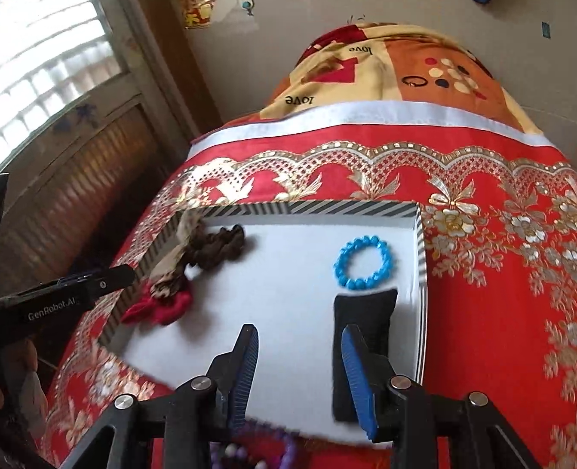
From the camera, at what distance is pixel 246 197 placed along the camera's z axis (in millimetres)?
403

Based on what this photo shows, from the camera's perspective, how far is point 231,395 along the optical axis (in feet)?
0.23

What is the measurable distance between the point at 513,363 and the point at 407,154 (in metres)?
0.29

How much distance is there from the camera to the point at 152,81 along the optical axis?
592mm

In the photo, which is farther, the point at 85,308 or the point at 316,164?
the point at 316,164

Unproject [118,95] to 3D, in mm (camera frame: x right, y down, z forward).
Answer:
(-421, -361, 496)

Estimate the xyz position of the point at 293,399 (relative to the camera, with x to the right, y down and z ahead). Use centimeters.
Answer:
(0.3, 13.0, 18.2)

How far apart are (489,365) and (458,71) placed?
0.53 metres

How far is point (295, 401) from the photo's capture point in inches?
7.10

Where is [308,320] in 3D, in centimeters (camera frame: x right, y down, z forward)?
(1.8, 7.8, 23.2)

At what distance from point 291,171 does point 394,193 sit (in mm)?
151

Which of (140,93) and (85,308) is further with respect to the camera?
(140,93)

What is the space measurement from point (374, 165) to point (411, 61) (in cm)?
32.9

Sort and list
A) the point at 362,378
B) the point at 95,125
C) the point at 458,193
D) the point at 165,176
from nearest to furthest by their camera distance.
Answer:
1. the point at 362,378
2. the point at 458,193
3. the point at 95,125
4. the point at 165,176

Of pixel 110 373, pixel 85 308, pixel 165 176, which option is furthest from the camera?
pixel 165 176

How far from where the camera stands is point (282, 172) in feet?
1.29

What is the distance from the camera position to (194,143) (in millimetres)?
548

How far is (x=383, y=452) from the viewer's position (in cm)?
13.2

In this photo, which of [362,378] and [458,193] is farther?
[458,193]

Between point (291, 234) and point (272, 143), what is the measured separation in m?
0.20

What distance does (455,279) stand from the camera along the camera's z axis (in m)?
0.22

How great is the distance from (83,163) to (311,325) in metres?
0.58

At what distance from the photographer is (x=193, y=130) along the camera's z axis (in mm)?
748
